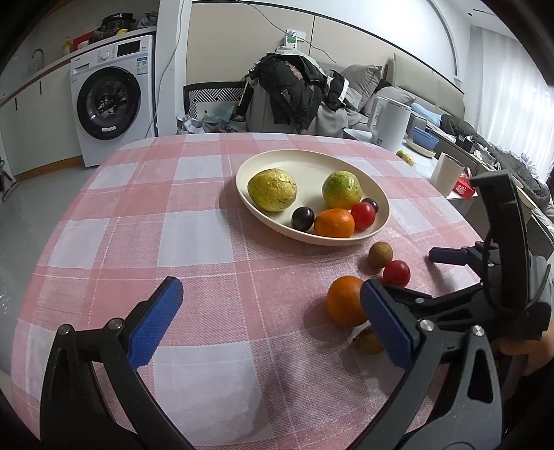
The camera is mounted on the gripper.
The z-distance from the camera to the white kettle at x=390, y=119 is 85.8 centimeters.
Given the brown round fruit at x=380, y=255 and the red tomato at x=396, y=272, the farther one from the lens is the brown round fruit.
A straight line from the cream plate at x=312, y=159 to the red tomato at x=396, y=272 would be 27.3 centimeters long.
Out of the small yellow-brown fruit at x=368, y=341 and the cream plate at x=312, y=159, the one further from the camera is the cream plate.
